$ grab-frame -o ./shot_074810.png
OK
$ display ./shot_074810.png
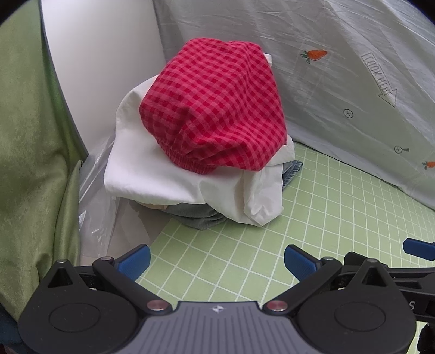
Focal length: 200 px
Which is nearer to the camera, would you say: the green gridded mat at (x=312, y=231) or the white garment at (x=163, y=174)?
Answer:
The white garment
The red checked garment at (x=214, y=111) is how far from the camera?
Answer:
Around 23.6 cm
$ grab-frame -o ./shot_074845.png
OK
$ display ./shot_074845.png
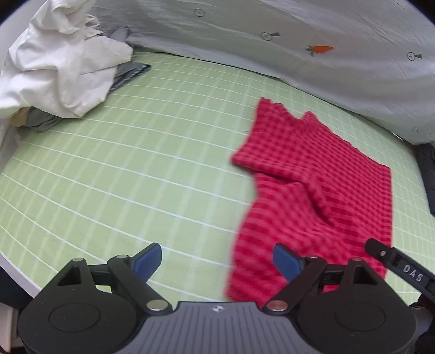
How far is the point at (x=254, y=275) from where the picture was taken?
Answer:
Around 20.5 cm
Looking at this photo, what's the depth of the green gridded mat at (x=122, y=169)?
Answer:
Around 28.3 cm
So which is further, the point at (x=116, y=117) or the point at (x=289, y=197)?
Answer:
The point at (x=116, y=117)
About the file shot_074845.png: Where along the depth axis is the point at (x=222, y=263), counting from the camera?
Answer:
Around 23.6 cm
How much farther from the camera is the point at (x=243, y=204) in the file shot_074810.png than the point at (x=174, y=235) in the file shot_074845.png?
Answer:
8.4 cm
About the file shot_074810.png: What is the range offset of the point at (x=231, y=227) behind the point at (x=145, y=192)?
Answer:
Around 11.5 cm
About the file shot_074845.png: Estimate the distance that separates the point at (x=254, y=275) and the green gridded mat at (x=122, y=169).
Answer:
Around 23.9 cm
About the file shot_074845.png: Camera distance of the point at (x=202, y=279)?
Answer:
Around 22.4 cm
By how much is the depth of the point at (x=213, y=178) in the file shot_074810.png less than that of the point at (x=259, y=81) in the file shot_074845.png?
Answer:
19.3 cm
